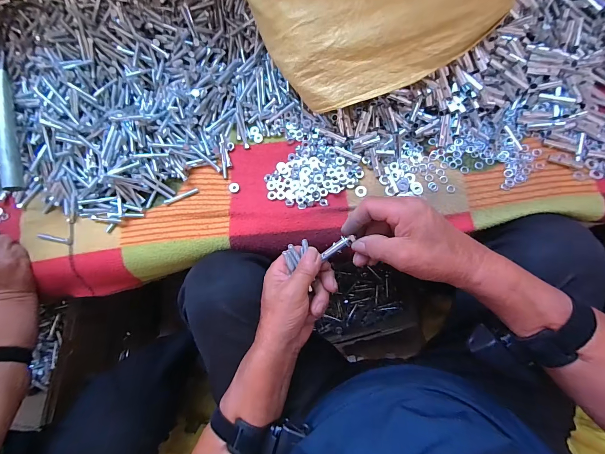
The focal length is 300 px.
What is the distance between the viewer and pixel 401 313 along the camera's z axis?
28.41 inches

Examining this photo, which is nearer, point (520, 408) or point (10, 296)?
point (520, 408)

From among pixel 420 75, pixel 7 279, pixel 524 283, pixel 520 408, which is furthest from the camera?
pixel 7 279

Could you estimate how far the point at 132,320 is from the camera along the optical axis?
2.313ft

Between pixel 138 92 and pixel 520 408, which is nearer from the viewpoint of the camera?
pixel 520 408

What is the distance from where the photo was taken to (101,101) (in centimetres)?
47.5

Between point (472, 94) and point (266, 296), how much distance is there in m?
0.401

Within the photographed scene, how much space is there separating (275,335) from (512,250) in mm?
328

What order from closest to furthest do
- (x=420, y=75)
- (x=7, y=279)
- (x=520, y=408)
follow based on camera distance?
(x=520, y=408) → (x=420, y=75) → (x=7, y=279)

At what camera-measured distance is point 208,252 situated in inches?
17.97

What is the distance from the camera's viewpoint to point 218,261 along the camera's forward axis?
0.422 m

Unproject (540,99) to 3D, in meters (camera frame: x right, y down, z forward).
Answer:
(0.355, -0.190, 0.444)

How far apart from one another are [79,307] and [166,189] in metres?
0.301

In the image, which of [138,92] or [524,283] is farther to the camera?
[138,92]

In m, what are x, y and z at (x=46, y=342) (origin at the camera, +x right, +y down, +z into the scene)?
(-0.555, 0.251, 0.647)

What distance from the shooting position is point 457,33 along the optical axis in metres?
0.384

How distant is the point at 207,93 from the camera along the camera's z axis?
0.470 metres

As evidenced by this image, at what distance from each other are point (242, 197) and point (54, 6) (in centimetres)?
43.4

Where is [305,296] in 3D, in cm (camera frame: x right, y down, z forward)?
(0.3, 8.2, 35.2)

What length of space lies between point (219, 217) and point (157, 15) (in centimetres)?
32.3

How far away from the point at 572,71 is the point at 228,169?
1.723 ft

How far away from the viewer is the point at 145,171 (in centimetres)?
47.1

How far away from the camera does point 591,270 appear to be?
0.355 meters
